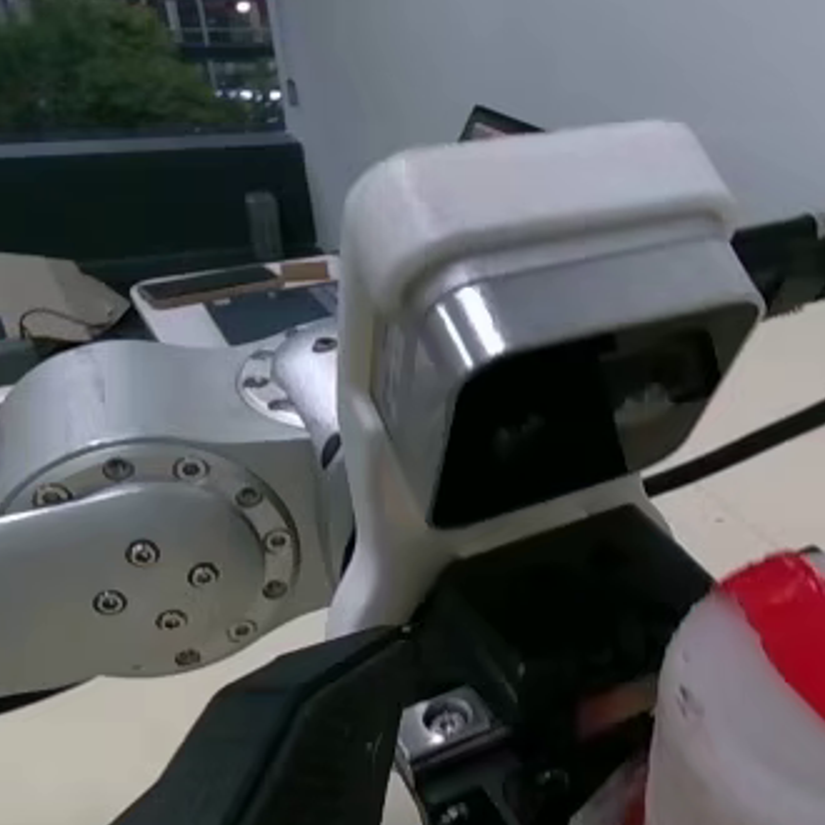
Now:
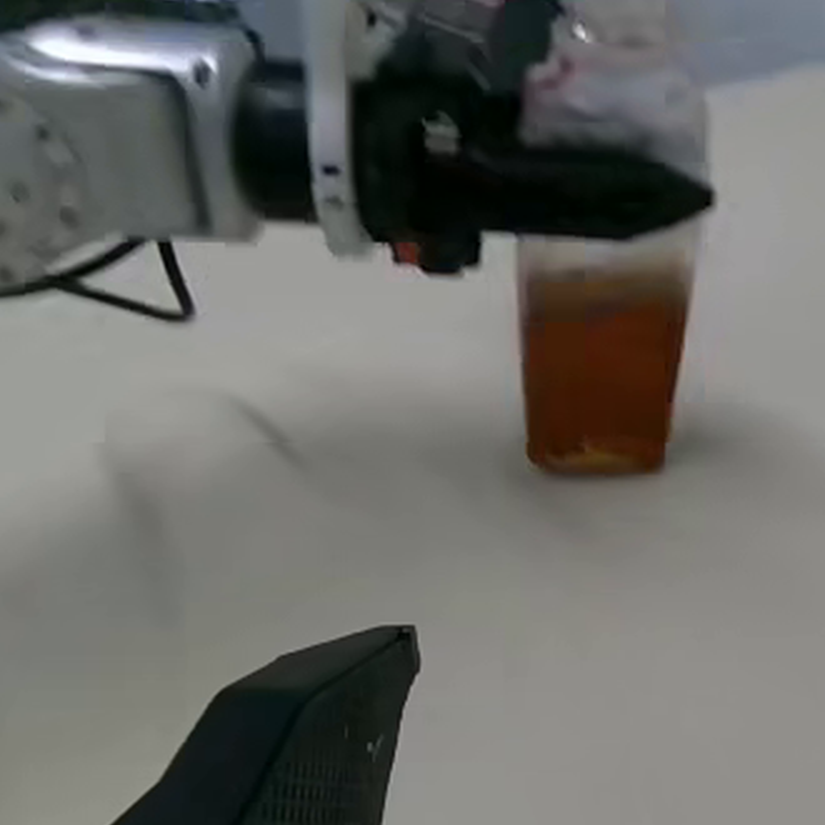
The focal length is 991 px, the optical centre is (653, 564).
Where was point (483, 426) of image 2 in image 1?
hidden
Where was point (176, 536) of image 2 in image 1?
hidden
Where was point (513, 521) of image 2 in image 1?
hidden
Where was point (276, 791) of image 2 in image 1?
on the gripper
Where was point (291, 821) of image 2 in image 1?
on the gripper
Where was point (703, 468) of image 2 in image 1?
hidden
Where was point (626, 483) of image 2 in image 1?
hidden
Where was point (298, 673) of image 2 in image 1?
on the gripper
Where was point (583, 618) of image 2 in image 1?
out of view
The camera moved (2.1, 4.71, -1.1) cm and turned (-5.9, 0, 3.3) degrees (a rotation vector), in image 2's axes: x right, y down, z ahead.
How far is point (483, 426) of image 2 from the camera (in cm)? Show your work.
In image 1: hidden, so can't triangulate
Depth by eye ≈ 38.5 cm
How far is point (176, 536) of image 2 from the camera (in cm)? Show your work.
In image 1: hidden, so can't triangulate
Depth by eye ≈ 33.6 cm
